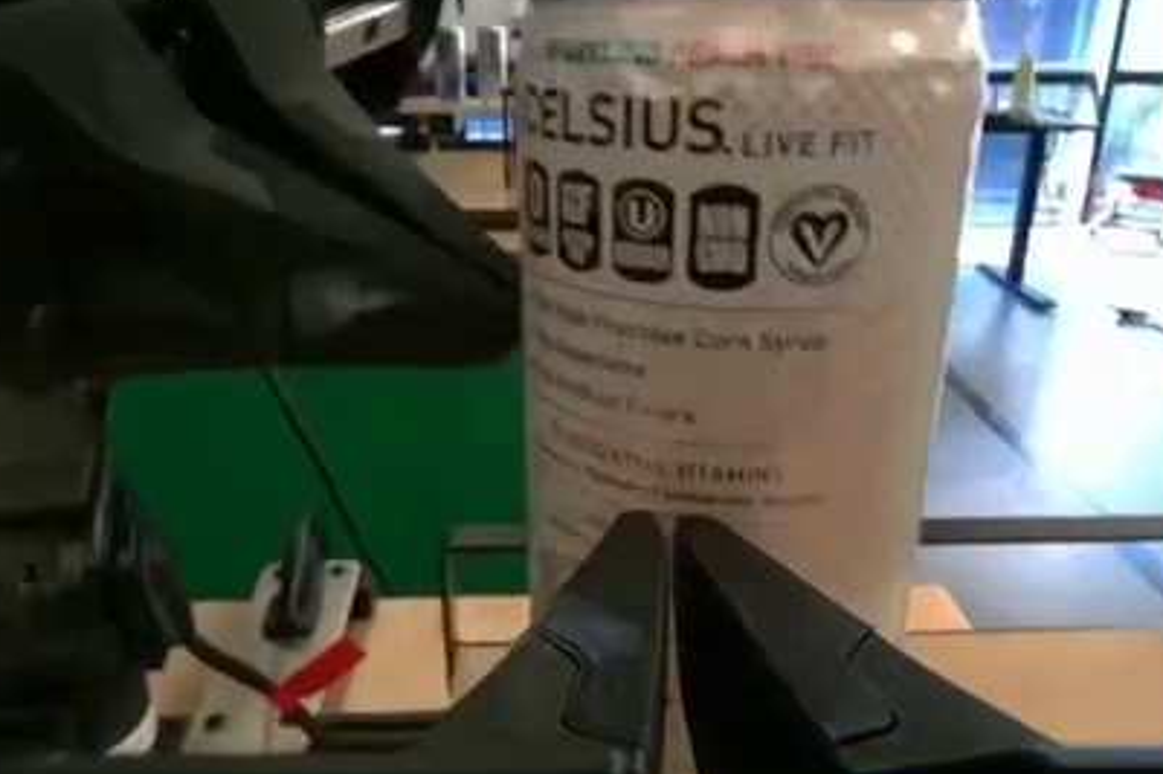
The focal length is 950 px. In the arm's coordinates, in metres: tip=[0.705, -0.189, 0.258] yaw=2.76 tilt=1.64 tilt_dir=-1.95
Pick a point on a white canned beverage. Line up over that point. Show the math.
White canned beverage: at (755, 100)
Where the gripper would land: (690, 561)
Gap right in the picture ≈ 0.003 m
Gap up in the picture ≈ -0.002 m
Picture right, in the arm's axes = (cos(yaw), sin(yaw)) = (cos(2.76), sin(2.76)) = (-0.928, 0.372)
Picture up, in the arm's axes = (-sin(yaw), cos(yaw)) = (-0.372, -0.928)
Move = gap right · picture right + gap up · picture up = 0.003 · (-0.928, 0.372) + (-0.002) · (-0.372, -0.928) = (-0.002, 0.003) m
Goal = tip + move = (0.705, -0.189) + (-0.002, 0.003) = (0.703, -0.186) m
Length of the move = √((-0.002)² + 0.003²) = 0.004 m
Already lined up (within 0.02 m)? 0.004 < 0.02, so yes
